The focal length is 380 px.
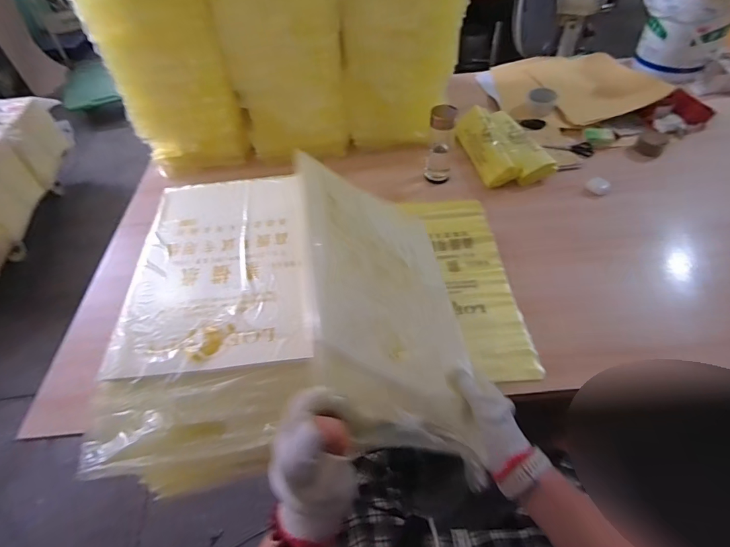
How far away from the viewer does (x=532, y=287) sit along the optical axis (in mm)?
1019

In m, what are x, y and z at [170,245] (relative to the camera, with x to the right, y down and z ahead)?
(-0.310, -0.045, 0.608)

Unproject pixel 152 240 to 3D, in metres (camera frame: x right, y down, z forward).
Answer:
(-0.346, -0.054, 0.623)

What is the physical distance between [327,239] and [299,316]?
0.112 m

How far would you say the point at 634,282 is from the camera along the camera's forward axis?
100.3cm

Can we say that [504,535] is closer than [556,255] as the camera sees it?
Yes

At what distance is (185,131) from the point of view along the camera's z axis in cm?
104.0

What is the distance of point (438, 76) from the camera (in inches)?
38.87

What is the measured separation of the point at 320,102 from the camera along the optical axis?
1026 mm

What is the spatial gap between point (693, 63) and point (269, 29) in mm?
1237

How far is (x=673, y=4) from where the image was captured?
3.596 feet

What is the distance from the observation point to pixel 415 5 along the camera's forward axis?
889 millimetres

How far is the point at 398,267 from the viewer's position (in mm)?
573

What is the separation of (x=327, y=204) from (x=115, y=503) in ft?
4.561

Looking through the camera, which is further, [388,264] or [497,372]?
[497,372]

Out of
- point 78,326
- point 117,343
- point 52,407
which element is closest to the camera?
point 117,343

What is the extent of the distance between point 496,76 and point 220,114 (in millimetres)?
984

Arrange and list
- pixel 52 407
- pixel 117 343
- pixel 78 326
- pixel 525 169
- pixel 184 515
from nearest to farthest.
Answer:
pixel 117 343 < pixel 52 407 < pixel 78 326 < pixel 525 169 < pixel 184 515

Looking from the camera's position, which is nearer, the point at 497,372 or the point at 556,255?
the point at 497,372

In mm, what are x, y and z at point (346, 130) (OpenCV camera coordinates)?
(-53, -407, 1087)

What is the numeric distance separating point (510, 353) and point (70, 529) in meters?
1.551

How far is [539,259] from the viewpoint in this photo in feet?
3.316

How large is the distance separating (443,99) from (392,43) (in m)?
0.195
